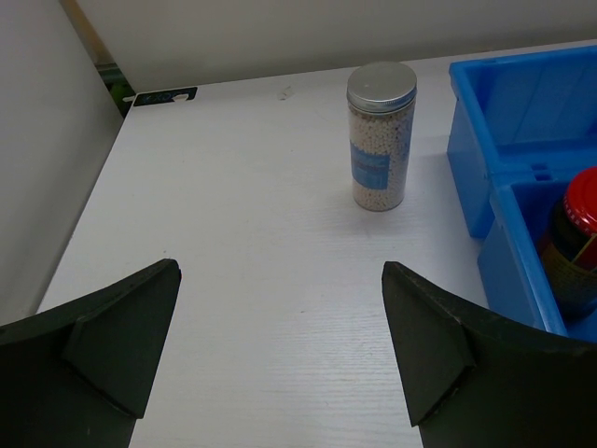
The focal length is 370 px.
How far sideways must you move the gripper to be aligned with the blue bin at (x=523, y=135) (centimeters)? Right: 27.4cm
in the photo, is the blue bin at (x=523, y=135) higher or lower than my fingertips Higher
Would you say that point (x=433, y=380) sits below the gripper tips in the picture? Yes
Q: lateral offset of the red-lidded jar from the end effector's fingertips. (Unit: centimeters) Right: 18.8cm
